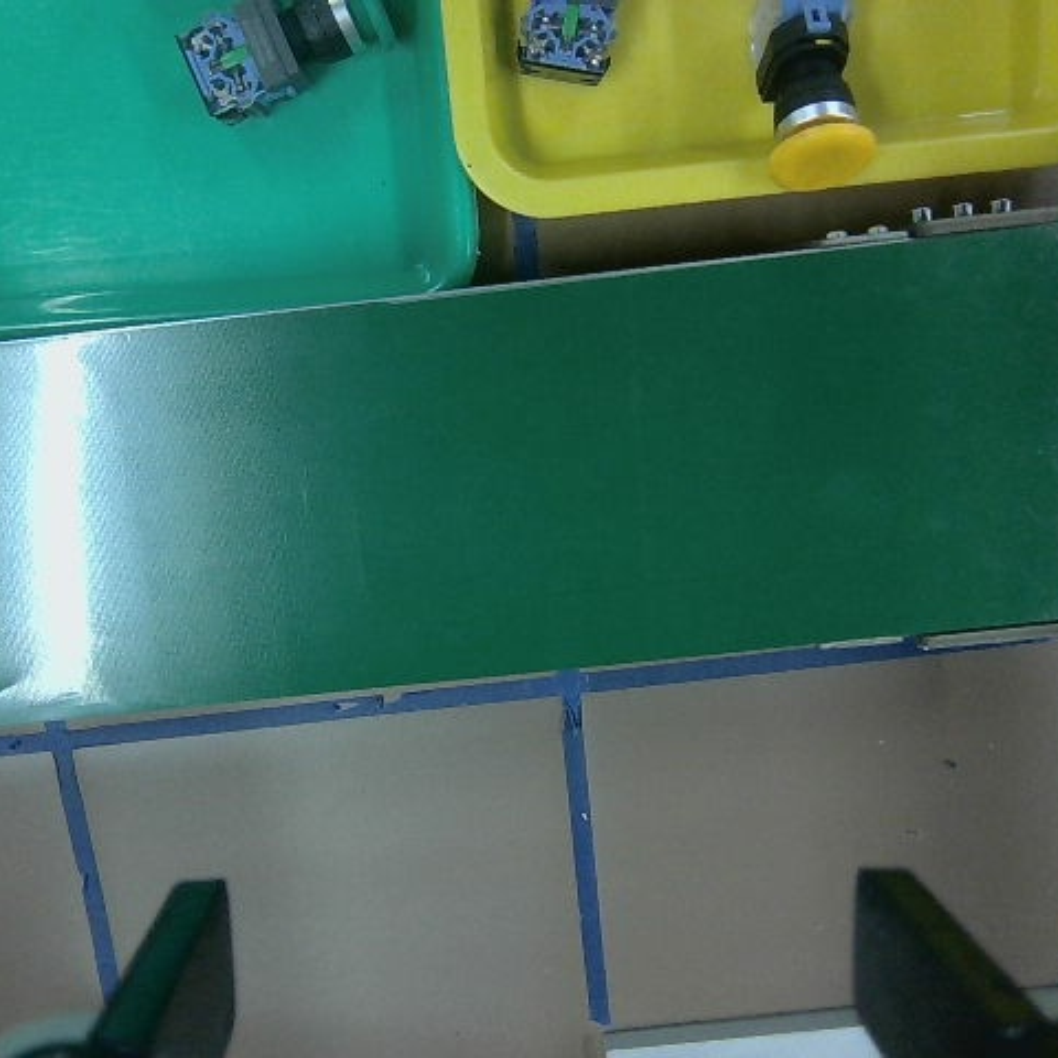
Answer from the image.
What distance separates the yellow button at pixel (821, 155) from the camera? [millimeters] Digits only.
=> 373
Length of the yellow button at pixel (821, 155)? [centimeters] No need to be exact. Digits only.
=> 4
